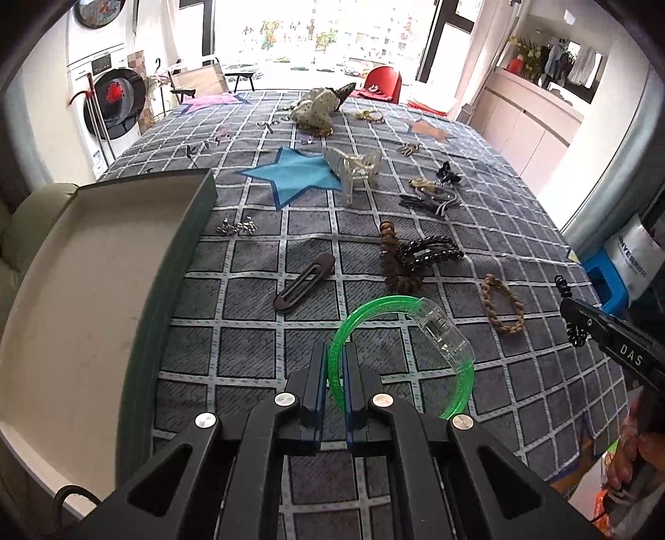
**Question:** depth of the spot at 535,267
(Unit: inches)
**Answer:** ~9.6 inches

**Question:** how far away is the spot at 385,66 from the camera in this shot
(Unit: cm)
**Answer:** ~126.3 centimeters

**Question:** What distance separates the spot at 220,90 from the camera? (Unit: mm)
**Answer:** ~1208 millimeters

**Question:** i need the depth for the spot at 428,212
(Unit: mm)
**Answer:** ~258 millimeters

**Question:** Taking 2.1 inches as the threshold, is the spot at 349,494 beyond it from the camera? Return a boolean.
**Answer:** True

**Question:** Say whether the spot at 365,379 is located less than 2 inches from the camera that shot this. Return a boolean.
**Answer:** False

